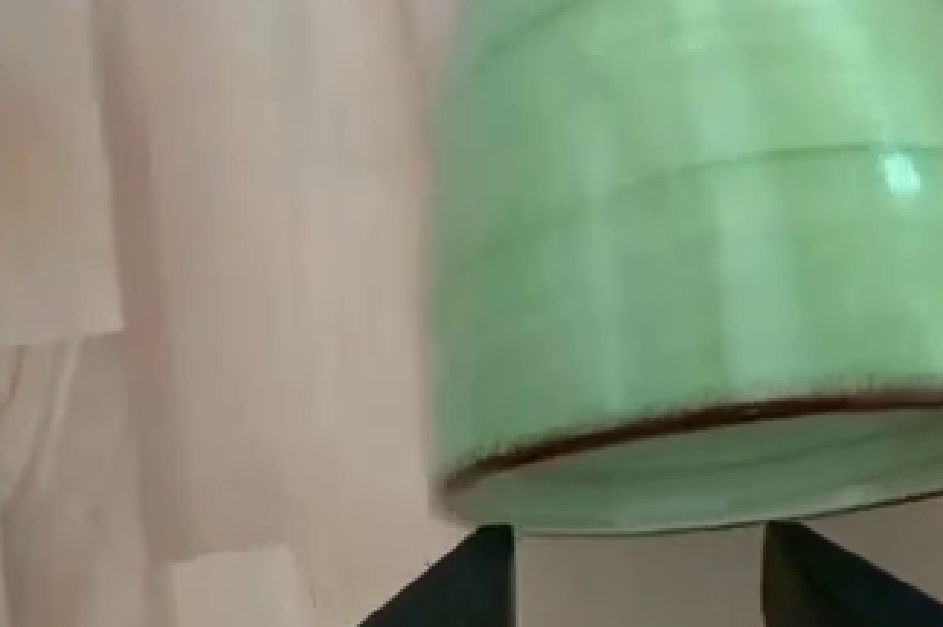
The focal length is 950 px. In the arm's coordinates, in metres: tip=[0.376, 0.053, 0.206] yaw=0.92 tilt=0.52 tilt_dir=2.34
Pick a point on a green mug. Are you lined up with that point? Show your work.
Green mug: pixel (758, 338)
Spot straight below the gripper: (586, 556)
Offset right in the image ≈ 0.009 m
Offset up in the image ≈ 0.023 m
Image right, in the arm's axes = (cos(yaw), sin(yaw)) = (cos(0.92), sin(0.92)) = (0.606, 0.796)
Image up, in the arm's axes = (-sin(yaw), cos(yaw)) = (-0.796, 0.606)
Move = offset right × image right + offset up × image up = 0.009 × (0.606, 0.796) + 0.023 × (-0.796, 0.606) = (-0.013, 0.021) m
Goal = tip + move = (0.376, 0.053) + (-0.013, 0.021) = (0.363, 0.074) m
Length of the move = √((-0.013)² + 0.021²) = 0.025 m
Lined up (within 0.02 m)? 0.025 ≥ 0.02, so no
